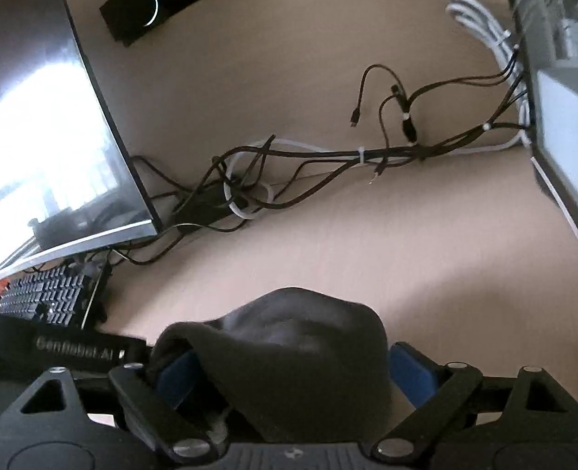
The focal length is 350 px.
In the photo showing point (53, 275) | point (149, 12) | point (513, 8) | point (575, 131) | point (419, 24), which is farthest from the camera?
point (53, 275)

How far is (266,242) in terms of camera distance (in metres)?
0.387

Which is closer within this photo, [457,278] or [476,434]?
[476,434]

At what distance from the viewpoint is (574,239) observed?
21.8 centimetres

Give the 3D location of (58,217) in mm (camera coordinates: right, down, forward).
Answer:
(-273, -27, 346)

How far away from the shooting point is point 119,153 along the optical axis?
10.62 inches

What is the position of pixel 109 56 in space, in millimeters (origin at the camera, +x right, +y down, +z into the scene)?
(-276, -284, 435)

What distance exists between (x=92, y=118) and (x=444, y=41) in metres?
0.363

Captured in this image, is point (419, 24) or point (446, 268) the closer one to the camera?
point (446, 268)

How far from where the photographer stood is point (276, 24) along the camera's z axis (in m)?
0.352

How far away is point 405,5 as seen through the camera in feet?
0.991

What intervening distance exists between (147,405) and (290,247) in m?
0.299

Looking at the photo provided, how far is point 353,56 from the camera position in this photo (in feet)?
1.165

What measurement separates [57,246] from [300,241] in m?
0.313

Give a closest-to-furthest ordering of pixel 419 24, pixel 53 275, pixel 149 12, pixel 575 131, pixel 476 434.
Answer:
1. pixel 476 434
2. pixel 575 131
3. pixel 419 24
4. pixel 149 12
5. pixel 53 275

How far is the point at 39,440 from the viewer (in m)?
0.045

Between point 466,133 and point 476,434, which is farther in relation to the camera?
point 466,133

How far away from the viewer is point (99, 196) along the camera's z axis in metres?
0.306

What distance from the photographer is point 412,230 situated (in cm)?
30.9

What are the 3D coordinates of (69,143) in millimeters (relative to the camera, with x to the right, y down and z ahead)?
(-212, -94, 280)

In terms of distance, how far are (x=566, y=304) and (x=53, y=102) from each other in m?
0.460

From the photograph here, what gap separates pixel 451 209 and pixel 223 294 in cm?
24.2

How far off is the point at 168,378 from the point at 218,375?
23 millimetres
